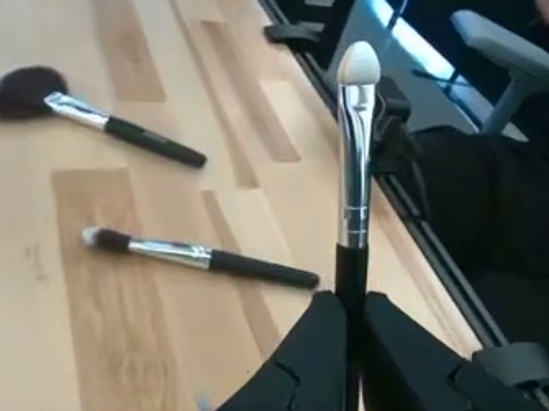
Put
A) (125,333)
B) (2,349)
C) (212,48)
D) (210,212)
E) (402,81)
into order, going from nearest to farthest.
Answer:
(2,349)
(125,333)
(210,212)
(212,48)
(402,81)

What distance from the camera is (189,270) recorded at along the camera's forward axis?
0.315 meters

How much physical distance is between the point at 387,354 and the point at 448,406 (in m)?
0.017

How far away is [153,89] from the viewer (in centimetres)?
43.7

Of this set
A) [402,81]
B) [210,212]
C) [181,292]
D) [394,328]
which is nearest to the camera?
[394,328]

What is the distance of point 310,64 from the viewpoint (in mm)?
535

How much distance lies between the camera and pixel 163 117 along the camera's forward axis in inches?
16.34

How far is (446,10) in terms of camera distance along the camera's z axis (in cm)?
266.5

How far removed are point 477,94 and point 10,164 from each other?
2568mm

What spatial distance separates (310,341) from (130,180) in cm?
29.6

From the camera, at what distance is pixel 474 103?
99.84 inches

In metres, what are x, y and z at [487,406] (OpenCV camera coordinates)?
(0.025, 0.023, 0.059)

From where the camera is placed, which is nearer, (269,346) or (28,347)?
(28,347)

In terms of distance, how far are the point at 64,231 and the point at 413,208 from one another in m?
0.250

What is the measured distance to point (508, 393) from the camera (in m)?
0.063

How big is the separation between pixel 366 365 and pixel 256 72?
43.6 cm

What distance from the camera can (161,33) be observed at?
0.505 metres

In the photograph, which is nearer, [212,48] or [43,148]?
[43,148]

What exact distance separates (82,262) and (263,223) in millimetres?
116

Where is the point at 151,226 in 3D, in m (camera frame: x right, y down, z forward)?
(-0.075, 0.013, 0.332)

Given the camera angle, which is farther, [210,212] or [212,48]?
[212,48]

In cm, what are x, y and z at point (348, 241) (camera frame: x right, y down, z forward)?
(1.4, 0.7, 9.9)

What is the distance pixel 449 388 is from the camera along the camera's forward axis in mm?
64
